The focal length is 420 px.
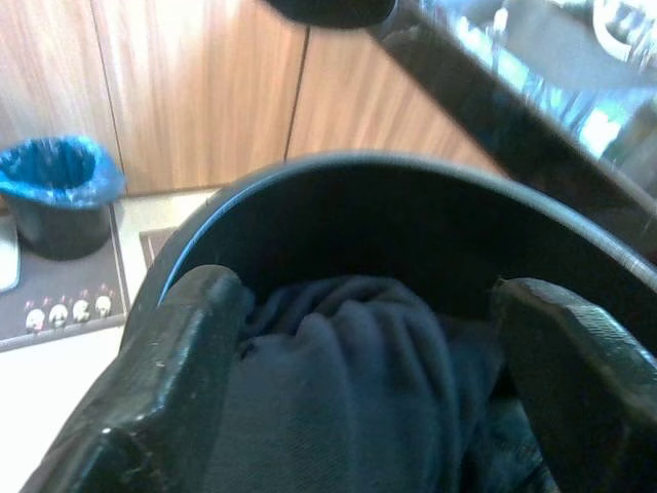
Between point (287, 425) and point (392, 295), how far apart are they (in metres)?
0.142

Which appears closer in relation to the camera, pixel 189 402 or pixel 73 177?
pixel 189 402

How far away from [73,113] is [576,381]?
3.519ft

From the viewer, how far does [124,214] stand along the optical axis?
1038 mm

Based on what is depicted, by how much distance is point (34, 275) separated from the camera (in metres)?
0.893

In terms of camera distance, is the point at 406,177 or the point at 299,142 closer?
the point at 406,177

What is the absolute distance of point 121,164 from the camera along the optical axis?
1.004 meters

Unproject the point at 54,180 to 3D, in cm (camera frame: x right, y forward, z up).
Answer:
(-66.0, 99.5, 16.0)

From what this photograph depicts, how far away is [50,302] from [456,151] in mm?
853

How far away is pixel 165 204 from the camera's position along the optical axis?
42.48 inches

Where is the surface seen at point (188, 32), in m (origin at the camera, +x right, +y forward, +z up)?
(-0.286, 0.829, 0.427)

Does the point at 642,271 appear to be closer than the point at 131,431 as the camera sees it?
No

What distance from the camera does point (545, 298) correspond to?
0.273 ft

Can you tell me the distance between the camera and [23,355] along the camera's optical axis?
80.6cm

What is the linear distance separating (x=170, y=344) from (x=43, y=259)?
1049mm

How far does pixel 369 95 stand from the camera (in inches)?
34.32

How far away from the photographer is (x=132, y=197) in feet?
3.529
